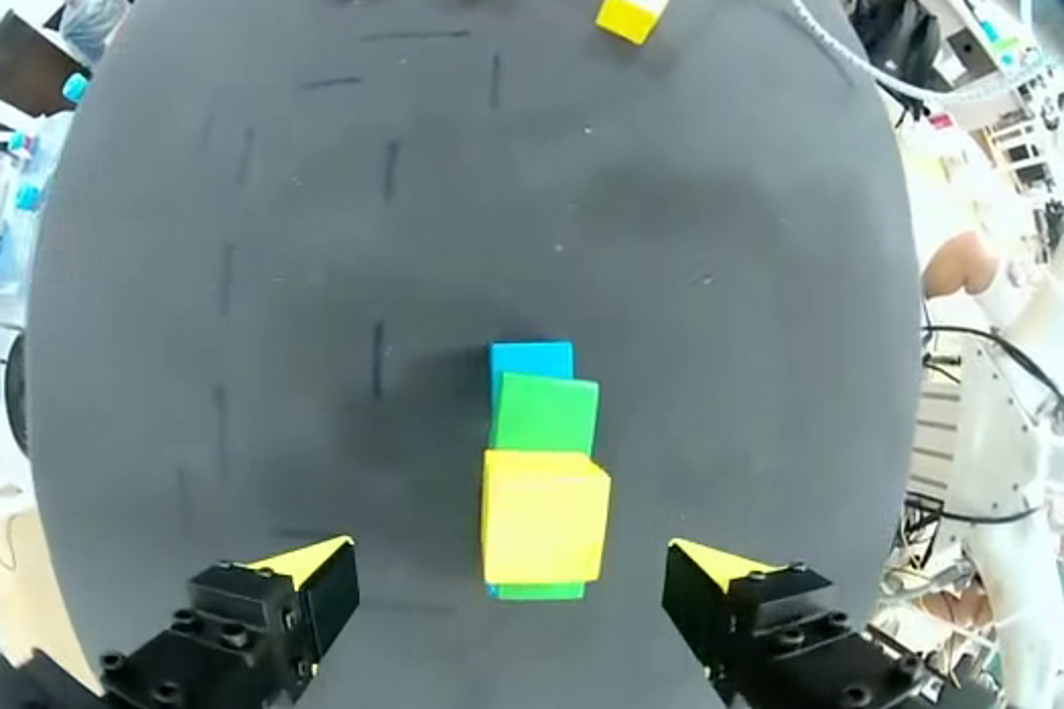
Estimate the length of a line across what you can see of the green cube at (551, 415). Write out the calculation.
Physical span ≈ 3.1 cm
Opposite edges: (497, 409), (596, 420)
Span in pixels = √((596 - 497)² + (420 - 409)²) = 100 px
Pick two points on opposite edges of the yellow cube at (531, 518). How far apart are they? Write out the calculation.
Physical span ≈ 3.1 cm
Opposite edges: (481, 516), (605, 521)
Span in pixels = √((605 - 481)² + (521 - 516)²) = 124 px
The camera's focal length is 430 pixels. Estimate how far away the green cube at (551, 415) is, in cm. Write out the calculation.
Depth = focal length · physical span / span in pixels = 430 · 3.1 / 100 = 13.3 cm
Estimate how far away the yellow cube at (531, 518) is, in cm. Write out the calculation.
Depth = focal length · physical span / span in pixels = 430 · 3.1 / 124 = 10.8 cm
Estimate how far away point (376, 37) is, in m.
0.170
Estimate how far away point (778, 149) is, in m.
0.196
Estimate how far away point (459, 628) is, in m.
0.196
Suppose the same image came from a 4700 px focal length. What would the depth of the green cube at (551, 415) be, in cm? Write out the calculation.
Depth = focal length · physical span / span in pixels = 4700 · 3.1 / 100 = 145.7 cm
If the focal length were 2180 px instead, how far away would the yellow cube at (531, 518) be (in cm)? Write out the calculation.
Depth = focal length · physical span / span in pixels = 2180 · 3.1 / 124 = 54.5 cm
